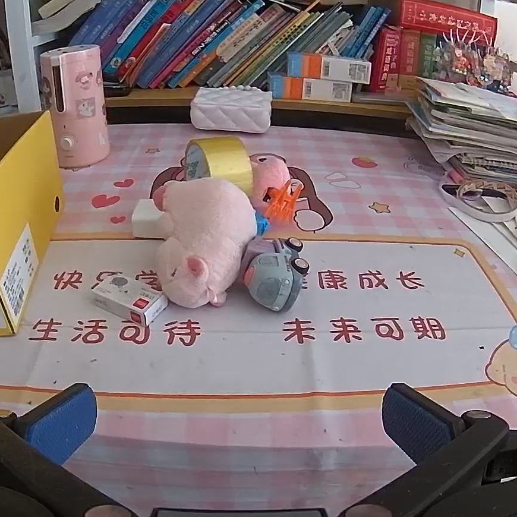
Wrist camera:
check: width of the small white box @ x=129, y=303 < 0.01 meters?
No.

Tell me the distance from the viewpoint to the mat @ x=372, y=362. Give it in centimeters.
31.0 centimeters.

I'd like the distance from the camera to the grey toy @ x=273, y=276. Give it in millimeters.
325 millimeters.

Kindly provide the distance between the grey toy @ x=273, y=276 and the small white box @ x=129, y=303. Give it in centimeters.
11.1 centimeters.

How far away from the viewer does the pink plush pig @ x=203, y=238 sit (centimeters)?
32.9 centimeters.

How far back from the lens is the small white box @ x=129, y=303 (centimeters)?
33.2 centimeters.

